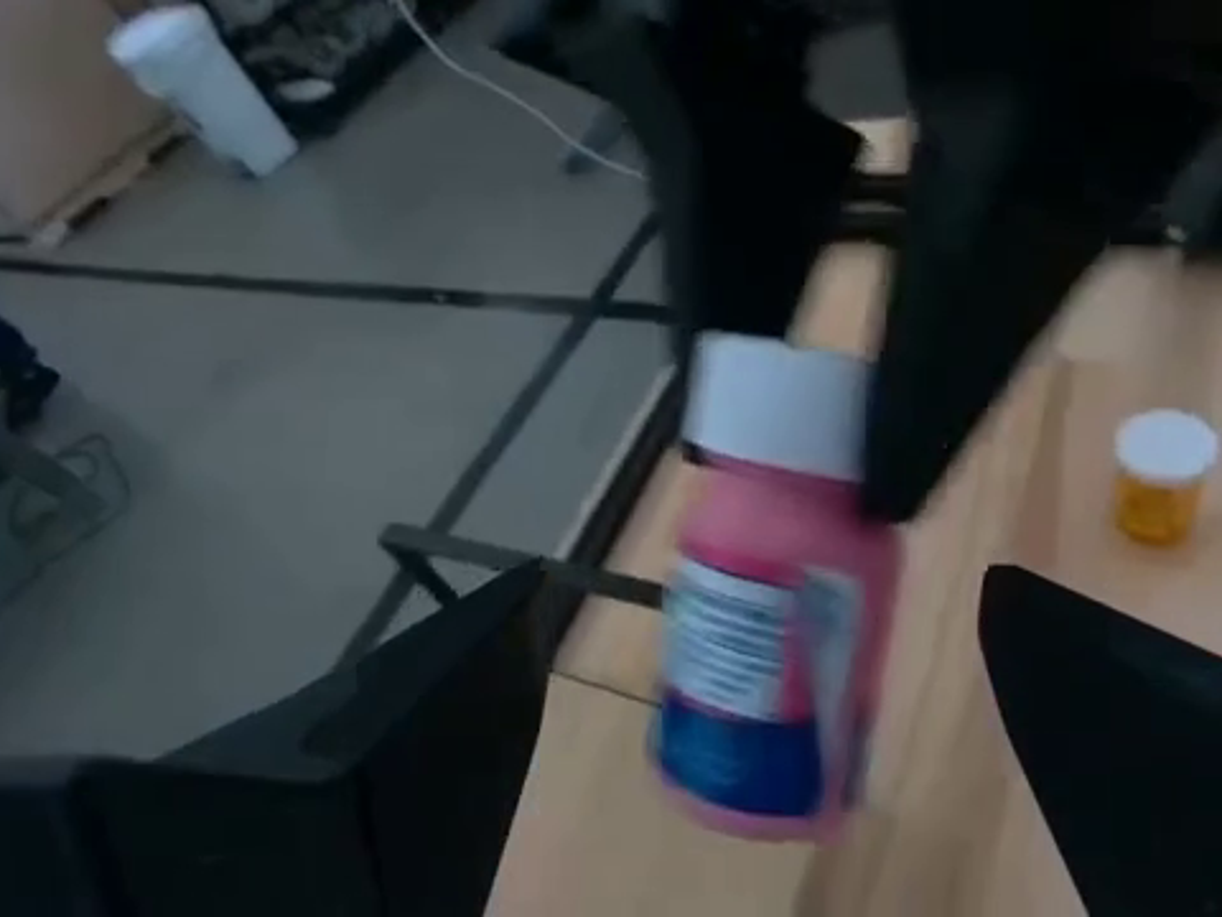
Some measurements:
<question>What width must the gripper clear to close on the white cap at x=780, y=396?</question>
<answer>approximately 0.7 inches</answer>
<question>Estimate the bottle at x=780, y=607's real width, not how big it looks in the image.</question>
<answer>approximately 1.3 inches</answer>
<question>How long is the bottle at x=780, y=607 from one end to the other?</question>
<answer>approximately 3.0 inches</answer>
